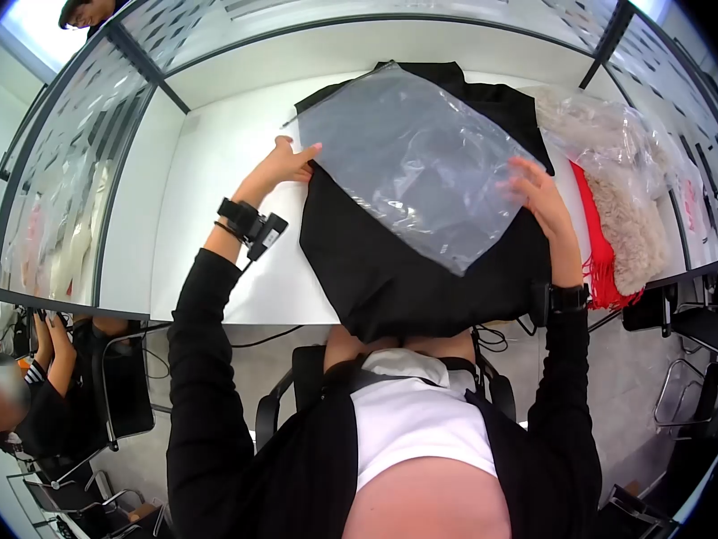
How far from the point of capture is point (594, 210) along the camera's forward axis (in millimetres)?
344

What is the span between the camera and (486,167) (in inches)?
14.22

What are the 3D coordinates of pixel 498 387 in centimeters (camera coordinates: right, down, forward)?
(27.3, 22.8, 45.0)

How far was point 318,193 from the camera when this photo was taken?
1.314 feet

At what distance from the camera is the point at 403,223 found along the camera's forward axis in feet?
1.205

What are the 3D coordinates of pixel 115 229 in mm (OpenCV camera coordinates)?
(-526, -86, 420)

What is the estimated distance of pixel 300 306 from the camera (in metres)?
0.382

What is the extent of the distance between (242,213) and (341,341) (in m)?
0.387

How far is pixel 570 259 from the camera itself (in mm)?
285

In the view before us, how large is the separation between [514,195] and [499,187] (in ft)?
0.086

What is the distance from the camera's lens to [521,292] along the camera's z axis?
0.352m

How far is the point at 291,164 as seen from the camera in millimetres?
351

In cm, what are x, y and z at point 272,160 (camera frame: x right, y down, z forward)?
(-11.4, -14.5, 33.5)

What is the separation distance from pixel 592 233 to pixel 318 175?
1.565ft

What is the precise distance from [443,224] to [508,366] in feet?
2.836

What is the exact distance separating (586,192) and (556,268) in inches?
7.68

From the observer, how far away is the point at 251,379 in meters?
1.062
